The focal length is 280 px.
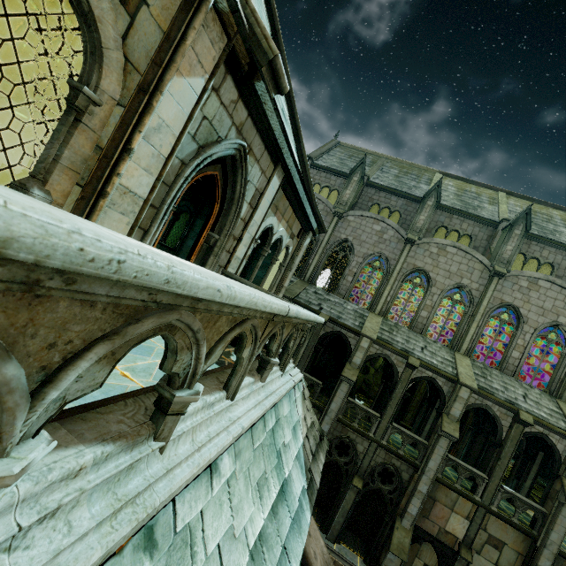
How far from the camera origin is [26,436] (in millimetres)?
904

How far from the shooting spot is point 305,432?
5094 mm

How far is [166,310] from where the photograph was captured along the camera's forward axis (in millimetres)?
1236

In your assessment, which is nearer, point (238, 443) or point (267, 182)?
point (238, 443)

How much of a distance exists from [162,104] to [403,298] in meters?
37.0

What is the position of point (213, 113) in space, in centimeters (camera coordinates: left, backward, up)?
(97, -397, 238)

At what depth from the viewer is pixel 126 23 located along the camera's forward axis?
106 inches

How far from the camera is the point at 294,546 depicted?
323 cm

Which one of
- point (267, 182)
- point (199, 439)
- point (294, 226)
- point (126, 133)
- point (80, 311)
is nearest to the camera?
point (80, 311)

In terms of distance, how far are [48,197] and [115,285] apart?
2.57 metres

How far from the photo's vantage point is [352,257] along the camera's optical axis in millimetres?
22359

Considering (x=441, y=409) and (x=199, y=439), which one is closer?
(x=199, y=439)

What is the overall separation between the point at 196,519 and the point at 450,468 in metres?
22.7

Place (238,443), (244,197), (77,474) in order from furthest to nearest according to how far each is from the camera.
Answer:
1. (244,197)
2. (238,443)
3. (77,474)

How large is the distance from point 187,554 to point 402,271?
21905mm

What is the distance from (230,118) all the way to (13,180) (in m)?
2.89

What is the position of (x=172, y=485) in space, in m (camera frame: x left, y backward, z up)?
(0.66, -1.69, -1.21)

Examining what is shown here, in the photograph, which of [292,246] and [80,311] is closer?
[80,311]

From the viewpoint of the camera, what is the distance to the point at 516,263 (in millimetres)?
28875

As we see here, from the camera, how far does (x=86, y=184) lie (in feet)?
9.75

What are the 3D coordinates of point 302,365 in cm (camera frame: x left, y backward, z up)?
(-132, -1884, -551)

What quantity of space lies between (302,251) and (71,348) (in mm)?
9756

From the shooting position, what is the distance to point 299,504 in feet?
12.5
